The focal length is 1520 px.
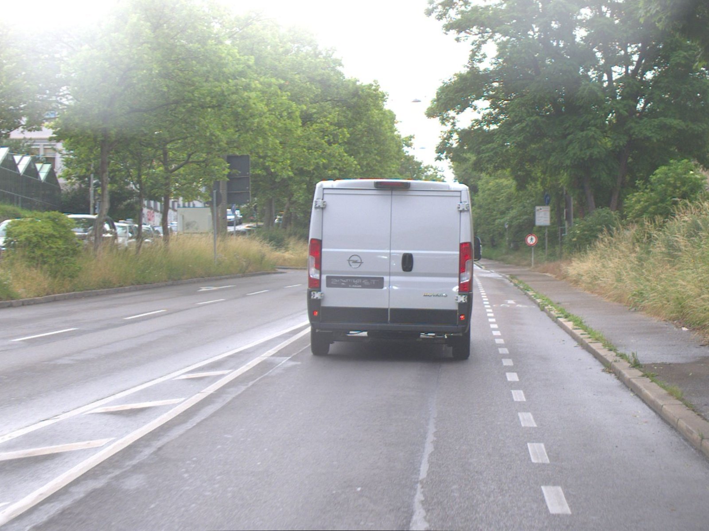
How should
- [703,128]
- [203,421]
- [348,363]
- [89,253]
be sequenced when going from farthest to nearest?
[703,128] → [89,253] → [348,363] → [203,421]

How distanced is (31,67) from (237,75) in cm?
607

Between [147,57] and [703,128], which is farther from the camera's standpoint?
[703,128]

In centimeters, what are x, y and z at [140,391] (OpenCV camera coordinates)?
(-200, 117, 1415)

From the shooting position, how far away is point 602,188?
58.3 m

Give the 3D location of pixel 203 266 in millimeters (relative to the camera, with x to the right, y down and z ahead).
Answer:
(-4965, 30, 49675)

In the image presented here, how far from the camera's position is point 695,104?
186ft

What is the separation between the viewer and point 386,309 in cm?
1797

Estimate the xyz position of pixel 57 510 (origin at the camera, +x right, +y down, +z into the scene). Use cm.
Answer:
(-157, 129, 802)

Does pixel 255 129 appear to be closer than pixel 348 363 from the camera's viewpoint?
No

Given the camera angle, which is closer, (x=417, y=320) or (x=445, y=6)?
(x=417, y=320)

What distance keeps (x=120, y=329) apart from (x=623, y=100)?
3664 centimetres

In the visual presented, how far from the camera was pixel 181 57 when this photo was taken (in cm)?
4224

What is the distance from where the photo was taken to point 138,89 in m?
43.0

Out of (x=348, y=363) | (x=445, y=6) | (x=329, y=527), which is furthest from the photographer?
(x=445, y=6)

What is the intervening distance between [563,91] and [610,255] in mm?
15119

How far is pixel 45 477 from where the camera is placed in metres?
9.24

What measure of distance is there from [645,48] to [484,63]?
362 inches

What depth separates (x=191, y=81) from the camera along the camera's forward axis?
41277mm

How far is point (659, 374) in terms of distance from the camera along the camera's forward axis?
16.0 meters

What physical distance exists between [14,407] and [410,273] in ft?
20.9

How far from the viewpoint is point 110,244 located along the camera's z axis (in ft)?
137

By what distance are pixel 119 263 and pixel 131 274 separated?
74 cm
